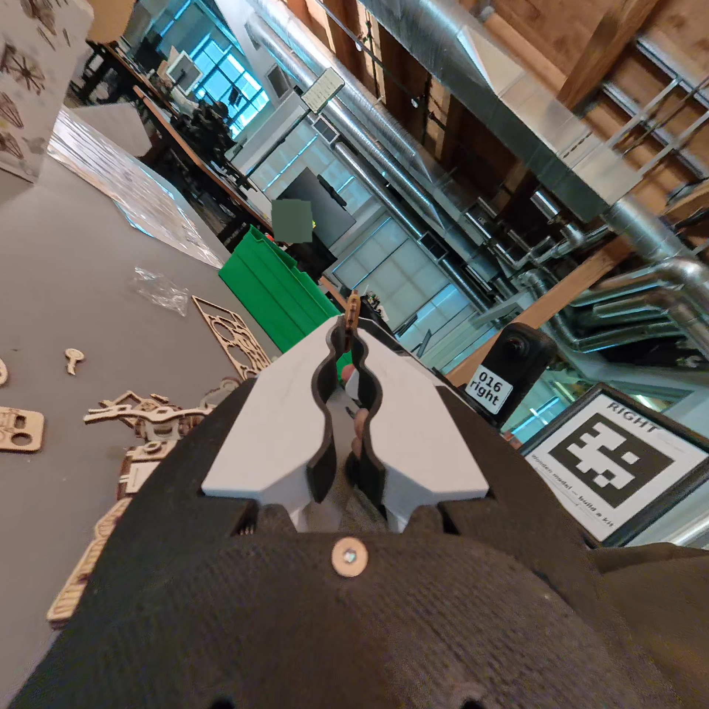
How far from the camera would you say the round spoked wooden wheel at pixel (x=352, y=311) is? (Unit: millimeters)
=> 143mm.
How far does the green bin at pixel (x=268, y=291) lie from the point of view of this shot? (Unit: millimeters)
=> It's about 496mm away.
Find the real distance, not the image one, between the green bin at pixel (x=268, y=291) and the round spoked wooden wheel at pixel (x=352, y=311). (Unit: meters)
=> That's roughly 0.390m.
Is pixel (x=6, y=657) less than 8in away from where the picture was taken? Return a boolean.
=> True
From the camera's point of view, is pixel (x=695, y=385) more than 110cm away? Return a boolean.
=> True
